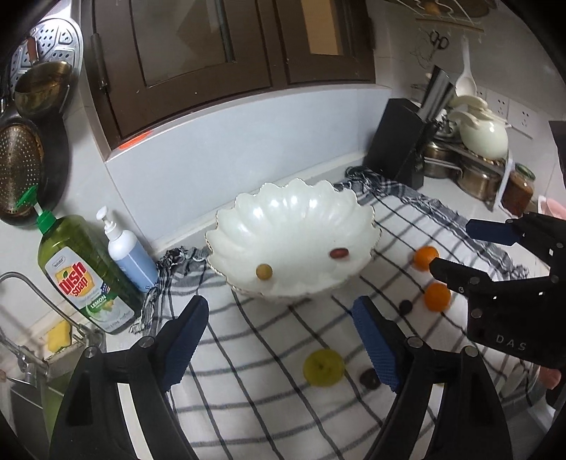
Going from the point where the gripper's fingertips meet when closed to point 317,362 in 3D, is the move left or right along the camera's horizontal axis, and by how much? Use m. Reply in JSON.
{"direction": "right", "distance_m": 0.041}

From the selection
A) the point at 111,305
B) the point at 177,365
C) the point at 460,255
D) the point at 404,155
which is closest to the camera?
the point at 177,365

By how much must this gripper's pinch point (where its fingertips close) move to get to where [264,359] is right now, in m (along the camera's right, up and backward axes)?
(-0.021, -0.122, -0.125)

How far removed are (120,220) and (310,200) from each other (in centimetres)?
37.7

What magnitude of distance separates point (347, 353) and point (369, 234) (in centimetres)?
18.3

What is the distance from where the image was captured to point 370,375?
20.1cm

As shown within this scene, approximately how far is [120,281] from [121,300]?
0.106ft

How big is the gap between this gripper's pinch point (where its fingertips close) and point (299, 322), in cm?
18.1

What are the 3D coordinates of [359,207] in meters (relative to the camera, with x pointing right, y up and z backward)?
(0.141, 0.058, -0.367)

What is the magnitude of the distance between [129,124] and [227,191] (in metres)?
0.251

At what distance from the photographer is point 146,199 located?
1.091 feet

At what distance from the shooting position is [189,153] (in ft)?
1.098

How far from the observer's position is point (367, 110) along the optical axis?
0.499m

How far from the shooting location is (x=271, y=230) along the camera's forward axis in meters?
0.429

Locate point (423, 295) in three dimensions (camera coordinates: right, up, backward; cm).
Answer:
(22.4, -8.7, -28.0)

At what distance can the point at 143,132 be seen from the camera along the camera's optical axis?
308mm

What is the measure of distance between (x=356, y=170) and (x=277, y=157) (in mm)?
225

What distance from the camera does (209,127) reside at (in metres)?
0.328

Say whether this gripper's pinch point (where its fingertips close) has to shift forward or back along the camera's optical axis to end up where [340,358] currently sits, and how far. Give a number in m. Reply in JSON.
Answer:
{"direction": "forward", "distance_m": 0.084}

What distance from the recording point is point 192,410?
20.2 cm

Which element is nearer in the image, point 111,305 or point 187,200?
point 111,305

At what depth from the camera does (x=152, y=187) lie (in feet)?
1.074

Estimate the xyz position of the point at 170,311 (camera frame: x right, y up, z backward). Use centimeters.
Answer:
(-18.8, -12.2, -32.5)

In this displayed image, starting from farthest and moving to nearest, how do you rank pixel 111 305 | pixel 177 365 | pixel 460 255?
pixel 460 255, pixel 111 305, pixel 177 365

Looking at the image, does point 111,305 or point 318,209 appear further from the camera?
point 318,209

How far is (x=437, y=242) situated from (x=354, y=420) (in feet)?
1.147
